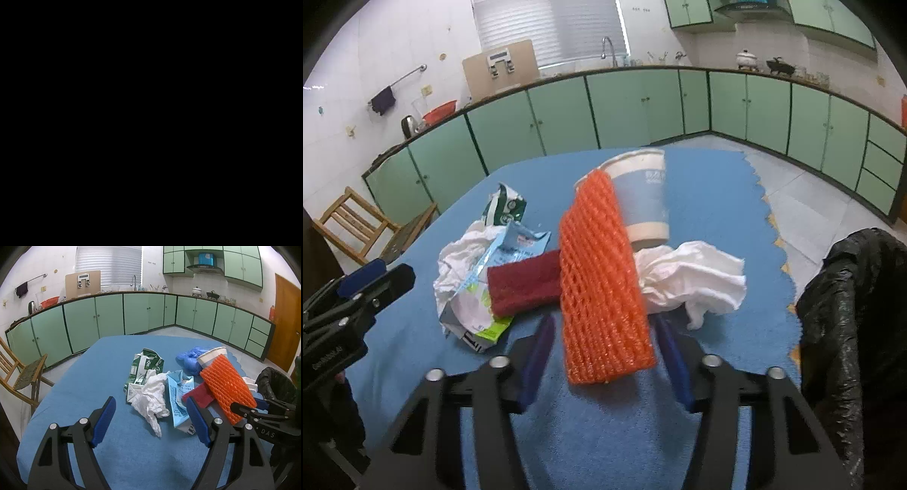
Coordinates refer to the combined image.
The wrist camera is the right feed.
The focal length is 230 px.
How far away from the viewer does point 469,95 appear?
4.356ft

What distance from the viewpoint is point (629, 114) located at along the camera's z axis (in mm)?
1661

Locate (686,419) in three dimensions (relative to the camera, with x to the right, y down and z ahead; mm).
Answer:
(46, 91, 100)

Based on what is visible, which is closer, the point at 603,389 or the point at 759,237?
the point at 603,389

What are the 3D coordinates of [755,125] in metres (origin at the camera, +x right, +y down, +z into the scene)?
(1.434, -1.259, 1.600)

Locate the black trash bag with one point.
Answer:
[851, 302]

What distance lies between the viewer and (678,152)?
37.3cm

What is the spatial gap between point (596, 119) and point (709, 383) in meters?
1.873

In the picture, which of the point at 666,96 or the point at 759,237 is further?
the point at 666,96

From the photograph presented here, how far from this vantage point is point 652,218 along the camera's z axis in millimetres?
164

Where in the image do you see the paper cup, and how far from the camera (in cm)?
[643,200], 16.6 cm

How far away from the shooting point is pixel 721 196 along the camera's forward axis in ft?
0.807

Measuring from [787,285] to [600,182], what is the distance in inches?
6.53

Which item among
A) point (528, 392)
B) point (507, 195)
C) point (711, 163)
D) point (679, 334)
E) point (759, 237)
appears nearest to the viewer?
point (528, 392)

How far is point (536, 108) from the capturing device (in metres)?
1.333

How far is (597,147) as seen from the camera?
1720 millimetres

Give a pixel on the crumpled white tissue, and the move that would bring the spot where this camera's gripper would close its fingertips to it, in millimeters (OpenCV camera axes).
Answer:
(691, 279), offset (49, -23, -2)

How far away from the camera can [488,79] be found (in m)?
1.178

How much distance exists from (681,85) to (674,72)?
16.5 cm

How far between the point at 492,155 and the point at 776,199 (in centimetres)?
189.1

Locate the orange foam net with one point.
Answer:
[601,286]
